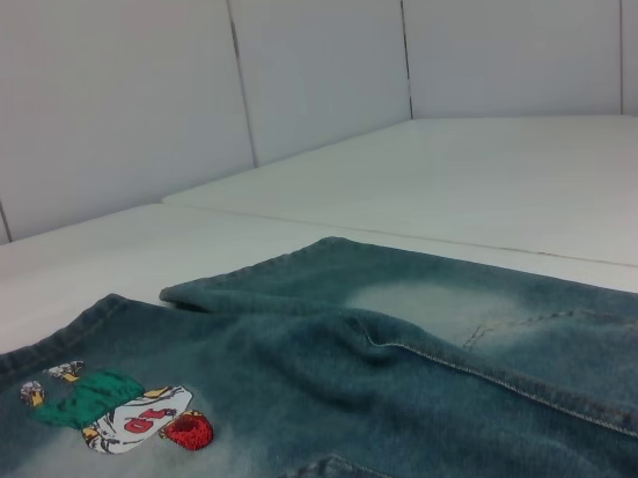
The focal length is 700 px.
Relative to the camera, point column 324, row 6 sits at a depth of 115cm.
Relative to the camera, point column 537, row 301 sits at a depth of 46cm.
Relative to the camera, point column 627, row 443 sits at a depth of 28cm.
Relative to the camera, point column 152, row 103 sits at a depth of 98cm.
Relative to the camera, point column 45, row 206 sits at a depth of 91cm.
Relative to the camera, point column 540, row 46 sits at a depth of 112cm.
